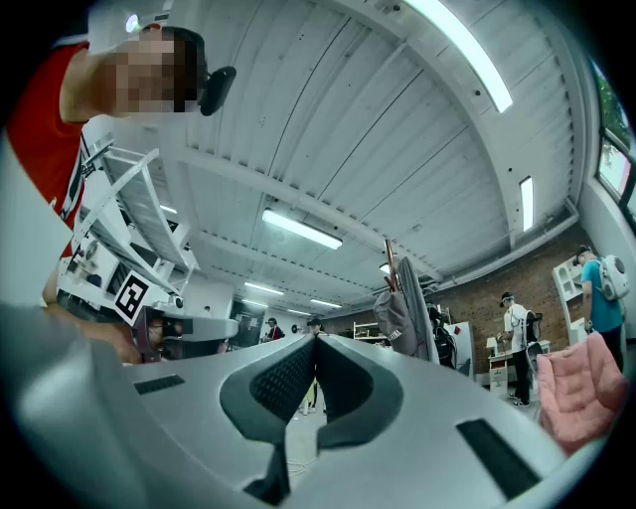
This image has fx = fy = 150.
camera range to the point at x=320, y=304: 16 feet
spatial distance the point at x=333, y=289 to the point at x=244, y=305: 10 feet
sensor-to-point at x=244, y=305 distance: 16 feet
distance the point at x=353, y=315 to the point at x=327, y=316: 3 feet
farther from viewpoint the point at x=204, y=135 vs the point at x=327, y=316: The point at x=327, y=316
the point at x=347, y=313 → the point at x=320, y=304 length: 3 feet
